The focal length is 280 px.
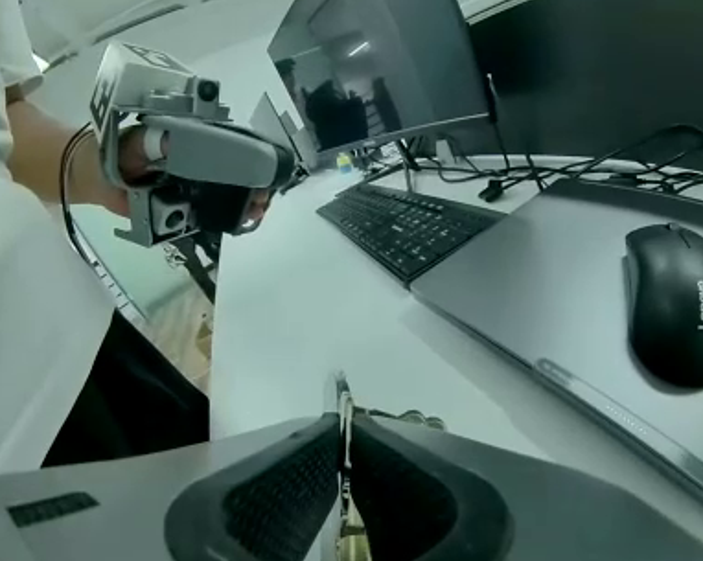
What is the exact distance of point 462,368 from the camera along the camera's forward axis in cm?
17.7

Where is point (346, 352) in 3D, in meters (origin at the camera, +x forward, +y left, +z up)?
(0.236, 0.004, -0.062)

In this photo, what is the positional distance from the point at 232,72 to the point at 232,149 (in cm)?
397.0

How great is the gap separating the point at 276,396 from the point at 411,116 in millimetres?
469

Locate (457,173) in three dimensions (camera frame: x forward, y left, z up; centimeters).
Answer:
(51.7, -21.1, 21.3)

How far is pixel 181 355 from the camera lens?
6.526 feet

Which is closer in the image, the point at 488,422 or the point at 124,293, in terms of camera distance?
the point at 488,422

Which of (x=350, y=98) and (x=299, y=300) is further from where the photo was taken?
(x=350, y=98)

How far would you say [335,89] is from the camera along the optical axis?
54.9 cm

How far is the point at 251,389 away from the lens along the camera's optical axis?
24.4 cm

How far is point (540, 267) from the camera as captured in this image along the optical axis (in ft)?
0.617

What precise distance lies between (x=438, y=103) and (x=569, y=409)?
423mm

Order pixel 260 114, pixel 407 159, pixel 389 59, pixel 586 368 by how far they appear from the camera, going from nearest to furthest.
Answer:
pixel 586 368
pixel 389 59
pixel 407 159
pixel 260 114

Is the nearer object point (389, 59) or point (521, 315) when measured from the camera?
point (521, 315)

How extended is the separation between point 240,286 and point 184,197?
0.283m

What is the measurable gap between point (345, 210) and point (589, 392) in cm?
48.6

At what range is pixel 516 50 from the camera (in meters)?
0.311

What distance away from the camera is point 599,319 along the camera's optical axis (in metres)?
0.133

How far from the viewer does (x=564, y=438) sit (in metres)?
0.113

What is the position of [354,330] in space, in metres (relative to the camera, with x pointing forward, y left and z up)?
(0.256, -0.003, -0.046)

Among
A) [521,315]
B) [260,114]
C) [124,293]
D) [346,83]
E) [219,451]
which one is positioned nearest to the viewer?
[219,451]

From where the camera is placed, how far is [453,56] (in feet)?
0.978
